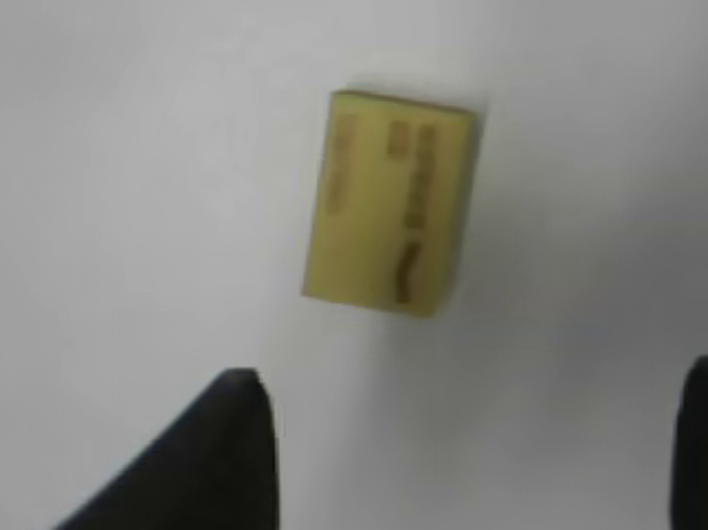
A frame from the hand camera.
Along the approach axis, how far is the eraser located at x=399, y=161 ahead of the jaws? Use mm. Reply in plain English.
The fingertips would draw level with the eraser located at x=399, y=161 after a forward move of 44mm.
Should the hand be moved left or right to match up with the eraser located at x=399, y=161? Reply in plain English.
Measured against the claw, the eraser located at x=399, y=161 lies left.
